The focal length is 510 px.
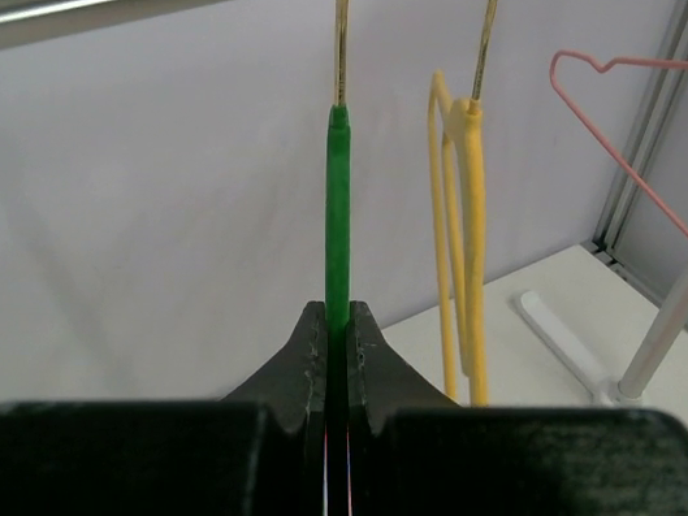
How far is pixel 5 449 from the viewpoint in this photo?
1.29 inches

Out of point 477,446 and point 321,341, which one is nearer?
point 477,446

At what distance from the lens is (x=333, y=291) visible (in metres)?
0.125

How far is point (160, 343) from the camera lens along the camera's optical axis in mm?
550

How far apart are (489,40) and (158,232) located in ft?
1.191

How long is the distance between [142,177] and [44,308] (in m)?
0.157

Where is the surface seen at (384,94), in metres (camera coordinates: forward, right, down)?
(0.477, 0.038, -0.154)

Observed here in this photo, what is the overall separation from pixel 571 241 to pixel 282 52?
592 mm

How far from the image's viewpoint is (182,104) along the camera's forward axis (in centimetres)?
40.2

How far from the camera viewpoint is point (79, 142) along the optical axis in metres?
0.384

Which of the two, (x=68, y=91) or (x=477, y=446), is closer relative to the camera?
(x=477, y=446)

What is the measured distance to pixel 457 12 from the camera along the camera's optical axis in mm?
460

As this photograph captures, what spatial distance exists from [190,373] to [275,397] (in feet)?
1.835

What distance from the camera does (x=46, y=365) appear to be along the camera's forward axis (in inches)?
19.63

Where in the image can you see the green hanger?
(338, 211)

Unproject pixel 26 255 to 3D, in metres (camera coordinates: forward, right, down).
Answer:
(0.419, -0.264, -0.002)

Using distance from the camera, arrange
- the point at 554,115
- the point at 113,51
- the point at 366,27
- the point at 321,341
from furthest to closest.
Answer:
the point at 554,115
the point at 366,27
the point at 113,51
the point at 321,341

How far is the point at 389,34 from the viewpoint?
1.454 feet
